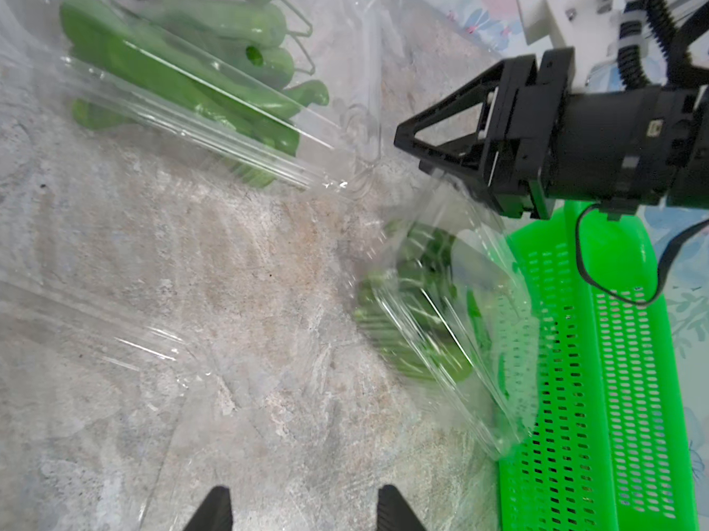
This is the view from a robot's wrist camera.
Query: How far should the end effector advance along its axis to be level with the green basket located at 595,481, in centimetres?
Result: 10.9 centimetres
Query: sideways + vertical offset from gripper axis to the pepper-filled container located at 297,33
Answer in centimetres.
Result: left: 0.6 centimetres and up: 13.3 centimetres
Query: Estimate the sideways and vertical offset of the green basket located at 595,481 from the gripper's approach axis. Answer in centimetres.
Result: right: 21.0 centimetres and down: 13.8 centimetres
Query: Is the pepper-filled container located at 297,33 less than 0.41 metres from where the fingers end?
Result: yes
